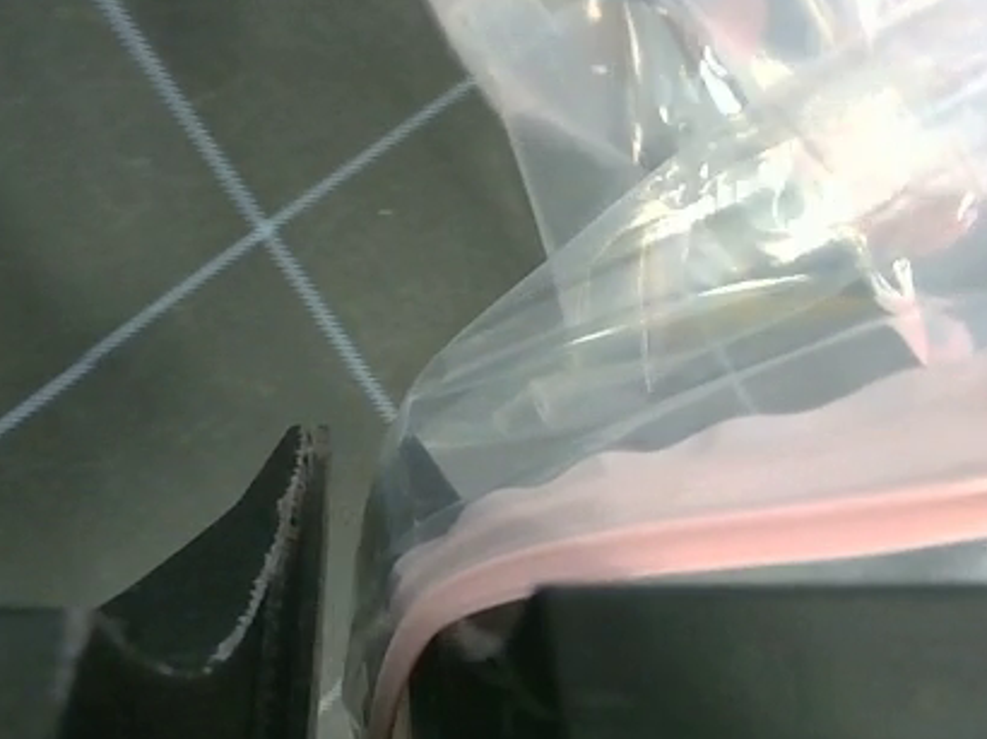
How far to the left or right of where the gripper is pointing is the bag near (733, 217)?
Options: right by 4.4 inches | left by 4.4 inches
right by 4.4 inches
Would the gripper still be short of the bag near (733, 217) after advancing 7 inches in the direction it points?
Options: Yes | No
No
